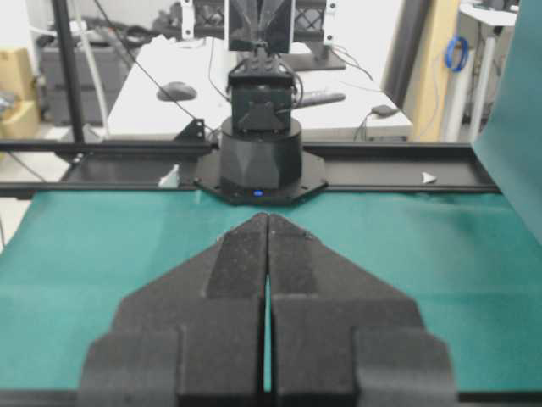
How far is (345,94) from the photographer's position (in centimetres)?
119.1

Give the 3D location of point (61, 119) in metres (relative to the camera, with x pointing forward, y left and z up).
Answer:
(3.256, 1.221, 0.542)

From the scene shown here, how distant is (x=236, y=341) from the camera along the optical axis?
0.084m

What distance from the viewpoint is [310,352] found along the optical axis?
0.085 metres

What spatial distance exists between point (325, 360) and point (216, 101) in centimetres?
112.7

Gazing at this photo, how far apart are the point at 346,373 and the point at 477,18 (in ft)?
7.975

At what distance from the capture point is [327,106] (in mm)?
1155

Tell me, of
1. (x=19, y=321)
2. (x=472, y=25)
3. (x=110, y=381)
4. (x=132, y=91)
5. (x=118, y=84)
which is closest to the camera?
(x=110, y=381)

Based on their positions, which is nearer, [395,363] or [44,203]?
[395,363]

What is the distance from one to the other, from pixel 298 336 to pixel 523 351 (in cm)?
52.2

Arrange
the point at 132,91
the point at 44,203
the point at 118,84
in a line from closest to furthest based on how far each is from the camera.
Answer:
the point at 44,203 → the point at 132,91 → the point at 118,84

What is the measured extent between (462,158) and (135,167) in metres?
0.538

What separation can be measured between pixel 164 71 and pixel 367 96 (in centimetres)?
50.7

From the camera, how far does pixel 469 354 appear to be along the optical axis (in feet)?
1.744

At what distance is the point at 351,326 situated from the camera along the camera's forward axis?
0.283 feet

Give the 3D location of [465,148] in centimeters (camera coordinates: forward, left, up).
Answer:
(92.7, -33.3, 10.6)

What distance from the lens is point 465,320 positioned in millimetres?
576

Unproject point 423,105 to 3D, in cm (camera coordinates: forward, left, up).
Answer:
(175.9, -49.6, 33.9)

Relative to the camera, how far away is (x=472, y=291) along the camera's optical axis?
0.618 m

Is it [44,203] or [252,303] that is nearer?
[252,303]

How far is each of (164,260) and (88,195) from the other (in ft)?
0.686

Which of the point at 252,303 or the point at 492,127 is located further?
the point at 492,127

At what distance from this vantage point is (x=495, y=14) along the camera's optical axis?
225.9cm
